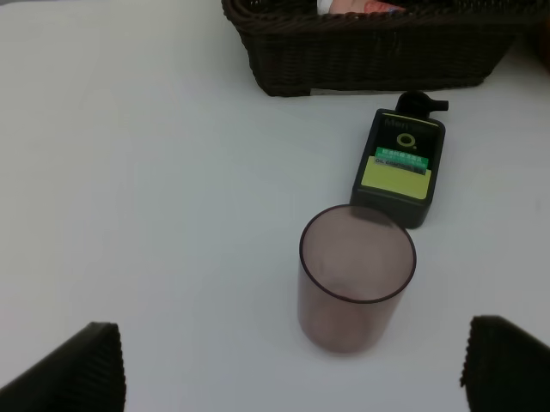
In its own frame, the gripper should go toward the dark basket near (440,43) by 14.7 centimeters to the right and 2.7 centimeters up.
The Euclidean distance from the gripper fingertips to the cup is 24.3 centimeters.
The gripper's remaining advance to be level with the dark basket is 40.3 centimeters.
